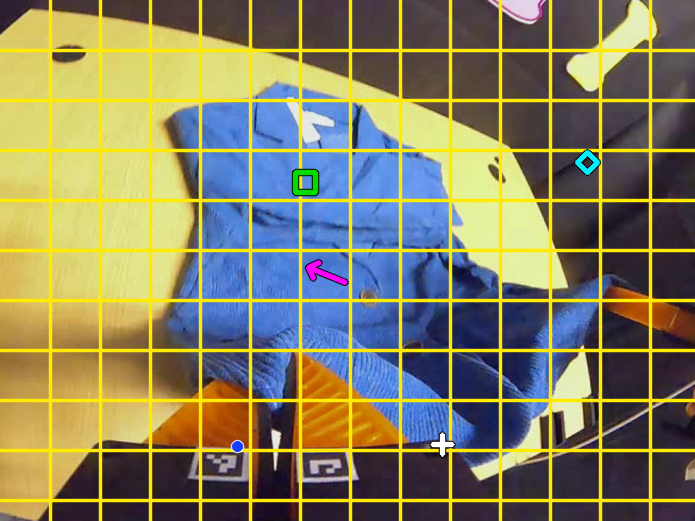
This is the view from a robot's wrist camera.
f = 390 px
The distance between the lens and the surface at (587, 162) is ninety-one centimetres.
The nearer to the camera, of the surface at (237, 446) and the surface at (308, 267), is the surface at (237, 446).
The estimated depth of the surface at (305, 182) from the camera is forty-eight centimetres.
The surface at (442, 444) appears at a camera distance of nine centimetres.
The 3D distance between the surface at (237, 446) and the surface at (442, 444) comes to five centimetres.
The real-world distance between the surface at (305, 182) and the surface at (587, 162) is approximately eighty-seven centimetres.
